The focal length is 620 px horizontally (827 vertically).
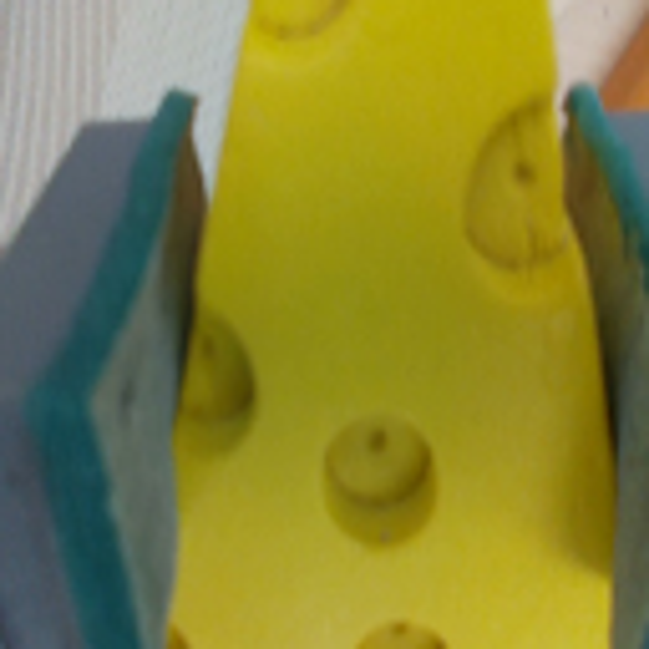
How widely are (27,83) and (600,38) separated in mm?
197

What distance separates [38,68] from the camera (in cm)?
21.5

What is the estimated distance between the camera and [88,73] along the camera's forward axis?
0.216 meters

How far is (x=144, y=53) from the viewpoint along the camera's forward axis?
0.701 feet

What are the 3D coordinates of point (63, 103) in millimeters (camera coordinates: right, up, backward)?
(-91, 60, -219)

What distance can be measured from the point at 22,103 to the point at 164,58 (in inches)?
2.05

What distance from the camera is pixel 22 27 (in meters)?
0.211

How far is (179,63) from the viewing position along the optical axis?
0.704ft

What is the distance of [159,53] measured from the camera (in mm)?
214

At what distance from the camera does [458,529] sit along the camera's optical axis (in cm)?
6.1

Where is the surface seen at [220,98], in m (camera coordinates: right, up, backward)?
(-0.036, 0.061, -0.219)

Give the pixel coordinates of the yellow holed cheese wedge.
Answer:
(382, 332)

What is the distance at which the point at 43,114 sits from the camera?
0.220 metres
